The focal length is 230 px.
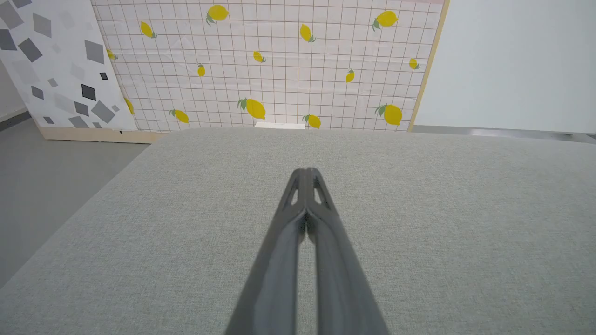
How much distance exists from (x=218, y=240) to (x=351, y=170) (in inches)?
8.50

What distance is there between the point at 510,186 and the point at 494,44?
0.985 m

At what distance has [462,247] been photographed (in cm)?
24.7

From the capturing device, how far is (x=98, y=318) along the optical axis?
0.650ft

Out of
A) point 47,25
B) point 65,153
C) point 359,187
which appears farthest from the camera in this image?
point 65,153

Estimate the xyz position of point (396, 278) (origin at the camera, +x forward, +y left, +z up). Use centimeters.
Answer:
(22.2, -10.0, -11.7)

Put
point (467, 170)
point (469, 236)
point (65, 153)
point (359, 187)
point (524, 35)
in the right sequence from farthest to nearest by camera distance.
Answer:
point (65, 153) > point (524, 35) > point (467, 170) > point (359, 187) > point (469, 236)

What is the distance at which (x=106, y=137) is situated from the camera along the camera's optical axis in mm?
1112

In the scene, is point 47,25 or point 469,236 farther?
point 47,25

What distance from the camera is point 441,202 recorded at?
0.993ft

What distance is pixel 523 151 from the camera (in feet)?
1.385

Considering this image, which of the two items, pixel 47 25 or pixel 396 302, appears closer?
pixel 396 302

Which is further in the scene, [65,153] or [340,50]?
[65,153]

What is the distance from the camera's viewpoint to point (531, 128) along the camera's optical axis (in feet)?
3.775

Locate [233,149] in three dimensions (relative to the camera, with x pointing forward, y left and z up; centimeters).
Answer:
(42.2, 11.4, 1.8)

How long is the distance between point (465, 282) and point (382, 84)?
0.827 m

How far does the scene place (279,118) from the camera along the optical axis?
101.6 cm

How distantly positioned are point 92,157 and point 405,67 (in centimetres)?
141.5

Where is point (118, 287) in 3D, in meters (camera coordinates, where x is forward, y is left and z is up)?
(0.219, 0.174, -0.127)

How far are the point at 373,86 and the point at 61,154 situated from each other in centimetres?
146.2

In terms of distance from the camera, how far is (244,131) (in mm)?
483

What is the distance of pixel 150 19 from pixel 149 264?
92.5cm

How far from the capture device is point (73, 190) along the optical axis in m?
0.869
